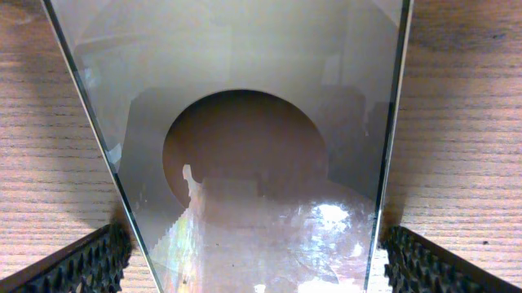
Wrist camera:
Tell me how to nudge the arm so it's aiming right at the glossy phone at (261,163). Give it in millimeters.
1 millimetre to the right, then 35 millimetres up
